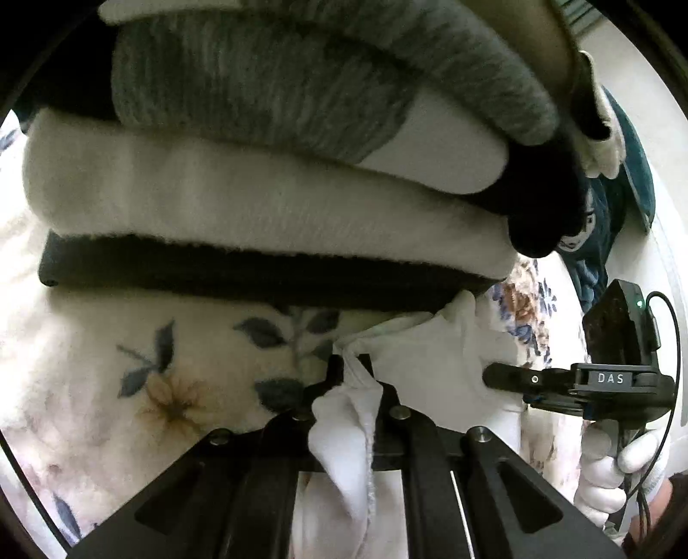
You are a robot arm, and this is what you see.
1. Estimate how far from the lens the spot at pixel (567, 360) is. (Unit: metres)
0.273 m
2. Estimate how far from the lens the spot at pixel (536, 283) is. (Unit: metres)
0.283 m
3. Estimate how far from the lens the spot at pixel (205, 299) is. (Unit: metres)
0.120 m
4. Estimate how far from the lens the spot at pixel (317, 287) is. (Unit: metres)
0.126 m
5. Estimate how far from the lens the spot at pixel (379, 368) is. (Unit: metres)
0.145 m
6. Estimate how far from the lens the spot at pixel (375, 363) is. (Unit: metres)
0.144 m
